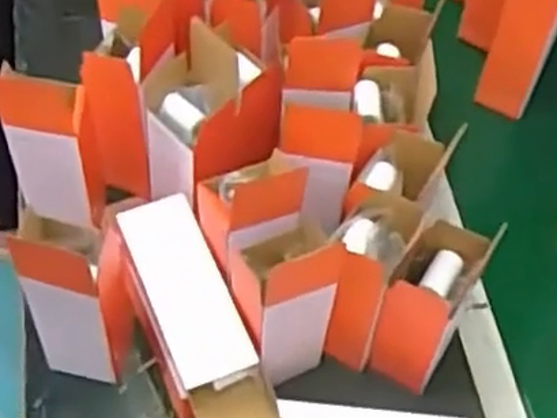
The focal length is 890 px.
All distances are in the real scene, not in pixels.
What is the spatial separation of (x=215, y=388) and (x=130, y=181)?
0.879ft

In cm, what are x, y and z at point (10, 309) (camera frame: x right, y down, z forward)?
(-50.8, 19.0, 170.8)

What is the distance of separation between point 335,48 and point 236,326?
0.249 meters

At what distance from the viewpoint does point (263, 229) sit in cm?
70.4

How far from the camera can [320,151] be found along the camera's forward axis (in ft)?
2.395

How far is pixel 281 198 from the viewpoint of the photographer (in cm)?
69.4

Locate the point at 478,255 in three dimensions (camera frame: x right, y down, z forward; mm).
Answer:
(155, 36, 678)

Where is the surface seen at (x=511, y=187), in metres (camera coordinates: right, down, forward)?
(0.270, -0.025, 1.014)

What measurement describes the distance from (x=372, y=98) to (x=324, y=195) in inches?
4.04

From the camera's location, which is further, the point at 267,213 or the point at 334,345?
the point at 334,345

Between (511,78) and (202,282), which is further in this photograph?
(511,78)

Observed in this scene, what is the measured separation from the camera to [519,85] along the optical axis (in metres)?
0.956

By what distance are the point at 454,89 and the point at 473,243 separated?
42.8 centimetres

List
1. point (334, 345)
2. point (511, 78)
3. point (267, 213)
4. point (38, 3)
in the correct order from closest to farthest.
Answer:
point (267, 213) → point (334, 345) → point (511, 78) → point (38, 3)

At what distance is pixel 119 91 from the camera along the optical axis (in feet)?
2.587

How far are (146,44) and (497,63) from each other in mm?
387

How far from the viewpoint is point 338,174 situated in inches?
29.03

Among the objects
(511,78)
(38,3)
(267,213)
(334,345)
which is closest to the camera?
(267,213)

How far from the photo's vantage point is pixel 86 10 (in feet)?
3.463

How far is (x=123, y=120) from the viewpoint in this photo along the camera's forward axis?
82.1 cm

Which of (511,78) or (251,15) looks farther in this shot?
(511,78)

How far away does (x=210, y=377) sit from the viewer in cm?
69.5

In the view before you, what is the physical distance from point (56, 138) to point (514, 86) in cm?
50.2
